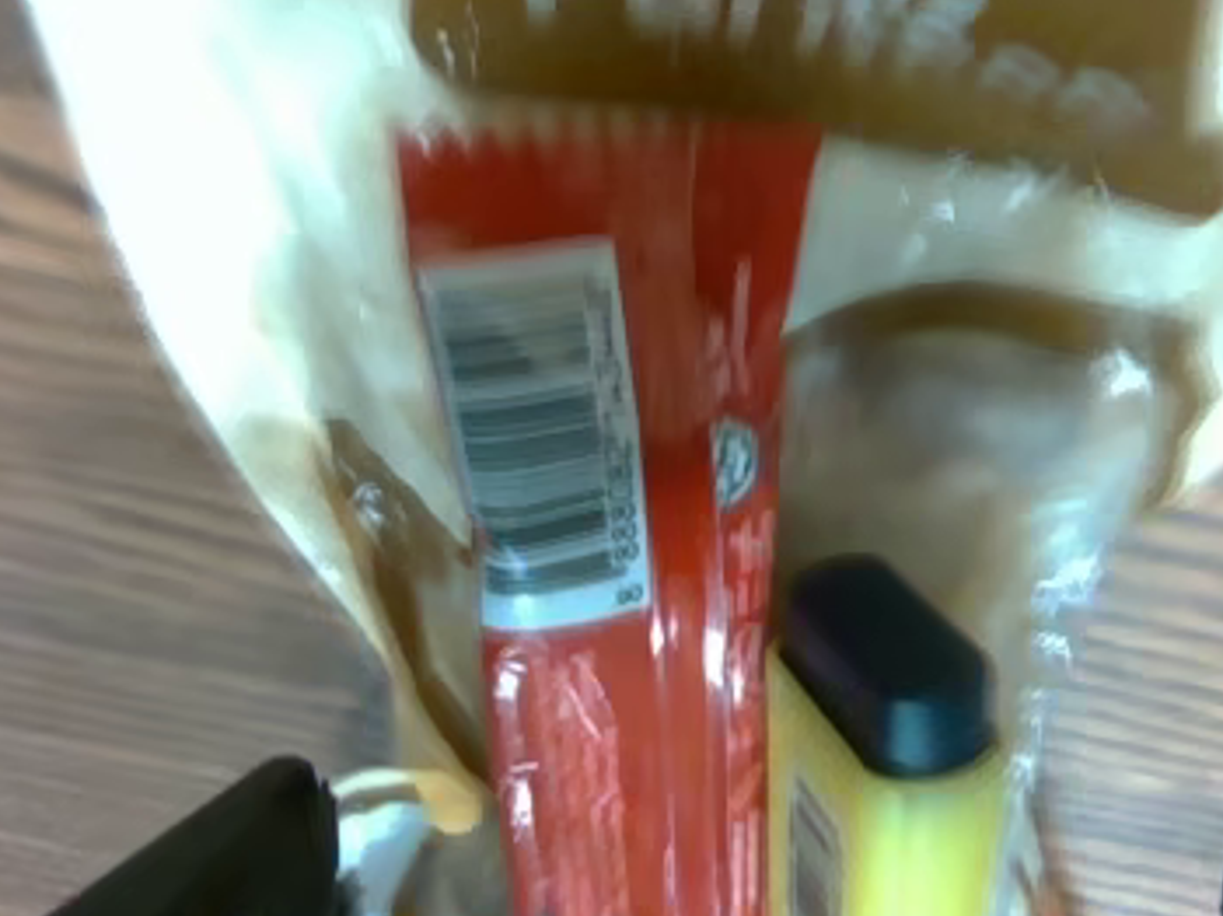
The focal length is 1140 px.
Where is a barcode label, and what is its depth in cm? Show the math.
Location: (522, 309)
Edges: (514, 252), (579, 624)
Span in pixels = √((579 − 514)² + (624 − 252)²) = 378 px
Real span ≈ 3.4 cm
Depth = focal length × real span ÷ span in pixels = 1140 × 3.4 ÷ 378 = 10.3 cm
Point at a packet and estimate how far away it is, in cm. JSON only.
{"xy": [777, 173], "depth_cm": 9.7}
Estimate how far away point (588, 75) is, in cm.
9.6
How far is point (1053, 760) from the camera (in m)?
0.160
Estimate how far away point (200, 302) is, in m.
0.120
